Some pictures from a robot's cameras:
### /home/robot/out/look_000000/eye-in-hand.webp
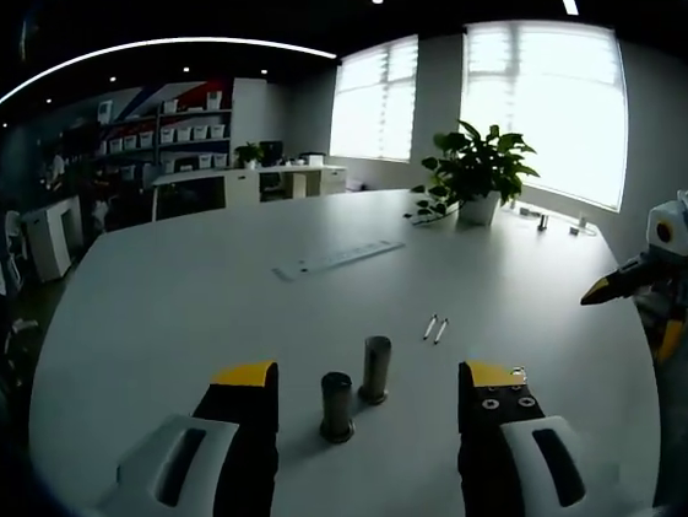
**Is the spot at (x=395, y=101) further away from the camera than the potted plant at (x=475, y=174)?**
Yes.

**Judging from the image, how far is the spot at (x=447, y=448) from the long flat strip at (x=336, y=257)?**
Going straight from the spot at (x=447, y=448) to the long flat strip at (x=336, y=257) covers 38.3 centimeters.

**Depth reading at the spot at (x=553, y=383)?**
In this image, the depth of the spot at (x=553, y=383) is roughly 18.8 centimeters.

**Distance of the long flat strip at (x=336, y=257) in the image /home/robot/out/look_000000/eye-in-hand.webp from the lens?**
The long flat strip at (x=336, y=257) in the image /home/robot/out/look_000000/eye-in-hand.webp appears at a camera distance of 49.0 centimeters.

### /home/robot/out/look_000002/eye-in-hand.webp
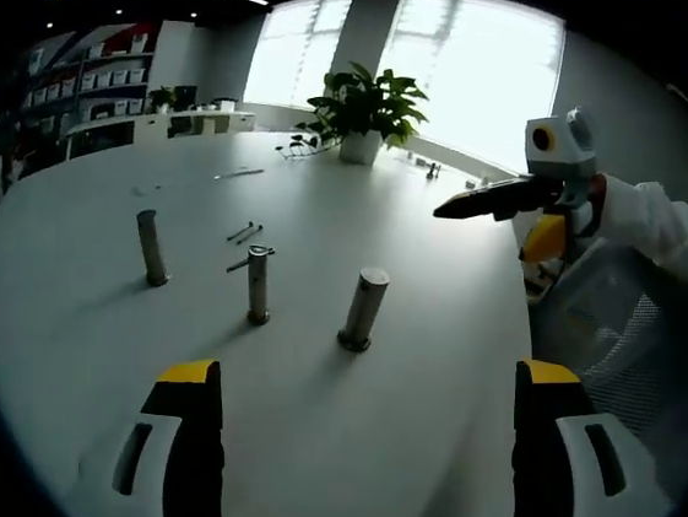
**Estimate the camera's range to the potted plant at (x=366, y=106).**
The depth of the potted plant at (x=366, y=106) is 73.2 centimeters.

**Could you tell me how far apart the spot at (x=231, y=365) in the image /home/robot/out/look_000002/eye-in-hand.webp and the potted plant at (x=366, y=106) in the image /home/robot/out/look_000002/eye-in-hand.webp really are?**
The 3D distance between the spot at (x=231, y=365) in the image /home/robot/out/look_000002/eye-in-hand.webp and the potted plant at (x=366, y=106) in the image /home/robot/out/look_000002/eye-in-hand.webp comes to 81.8 centimeters.

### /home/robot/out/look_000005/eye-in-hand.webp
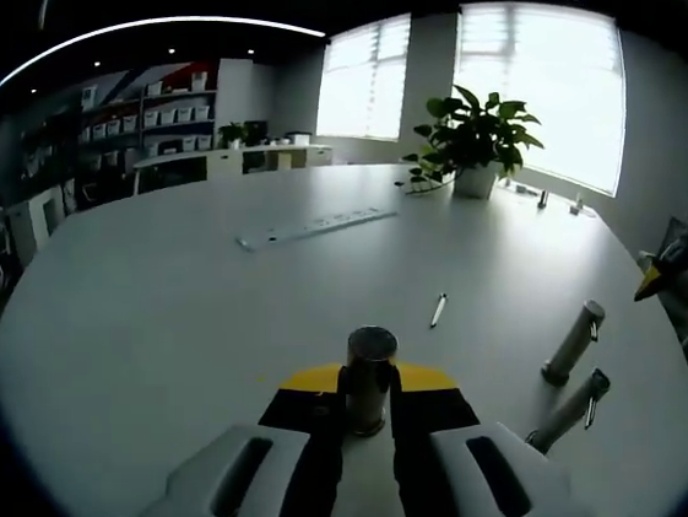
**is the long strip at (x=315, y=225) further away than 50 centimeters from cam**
No.

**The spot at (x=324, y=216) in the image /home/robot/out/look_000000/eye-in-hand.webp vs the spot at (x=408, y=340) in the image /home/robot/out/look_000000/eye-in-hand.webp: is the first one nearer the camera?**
No.

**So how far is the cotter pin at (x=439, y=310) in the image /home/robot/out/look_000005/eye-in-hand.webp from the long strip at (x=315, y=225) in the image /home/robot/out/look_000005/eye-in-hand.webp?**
distance from the cotter pin at (x=439, y=310) in the image /home/robot/out/look_000005/eye-in-hand.webp to the long strip at (x=315, y=225) in the image /home/robot/out/look_000005/eye-in-hand.webp is roughly 24.2 centimeters

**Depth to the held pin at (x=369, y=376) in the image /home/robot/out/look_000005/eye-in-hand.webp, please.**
The held pin at (x=369, y=376) in the image /home/robot/out/look_000005/eye-in-hand.webp has a depth from the camera of 9.5 centimeters.

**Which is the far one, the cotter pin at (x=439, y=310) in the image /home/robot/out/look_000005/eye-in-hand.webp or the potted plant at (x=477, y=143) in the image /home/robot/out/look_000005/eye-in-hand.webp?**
Of the two, the cotter pin at (x=439, y=310) in the image /home/robot/out/look_000005/eye-in-hand.webp and the potted plant at (x=477, y=143) in the image /home/robot/out/look_000005/eye-in-hand.webp, the farther is the potted plant.

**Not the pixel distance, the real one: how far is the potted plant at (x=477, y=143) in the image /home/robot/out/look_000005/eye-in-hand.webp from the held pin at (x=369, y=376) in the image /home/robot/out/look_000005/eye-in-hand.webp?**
Between the potted plant at (x=477, y=143) in the image /home/robot/out/look_000005/eye-in-hand.webp and the held pin at (x=369, y=376) in the image /home/robot/out/look_000005/eye-in-hand.webp, the distance is 74.0 centimeters.

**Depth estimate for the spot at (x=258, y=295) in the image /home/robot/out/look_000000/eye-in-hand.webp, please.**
The depth of the spot at (x=258, y=295) in the image /home/robot/out/look_000000/eye-in-hand.webp is 35.2 centimeters.

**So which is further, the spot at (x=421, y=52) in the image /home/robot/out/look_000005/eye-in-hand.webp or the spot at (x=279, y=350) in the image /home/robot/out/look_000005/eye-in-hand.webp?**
Out of the spot at (x=421, y=52) in the image /home/robot/out/look_000005/eye-in-hand.webp and the spot at (x=279, y=350) in the image /home/robot/out/look_000005/eye-in-hand.webp, the one further from the camera is the spot at (x=421, y=52) in the image /home/robot/out/look_000005/eye-in-hand.webp.

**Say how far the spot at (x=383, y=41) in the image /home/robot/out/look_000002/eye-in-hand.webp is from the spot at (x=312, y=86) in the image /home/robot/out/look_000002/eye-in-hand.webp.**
Between the spot at (x=383, y=41) in the image /home/robot/out/look_000002/eye-in-hand.webp and the spot at (x=312, y=86) in the image /home/robot/out/look_000002/eye-in-hand.webp, the distance is 108.5 centimeters.

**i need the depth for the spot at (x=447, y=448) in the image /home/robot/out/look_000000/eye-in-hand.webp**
Relative to the camera, the spot at (x=447, y=448) in the image /home/robot/out/look_000000/eye-in-hand.webp sits at a depth of 14.9 centimeters.

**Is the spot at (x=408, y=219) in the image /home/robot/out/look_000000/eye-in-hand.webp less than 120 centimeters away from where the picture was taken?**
Yes.

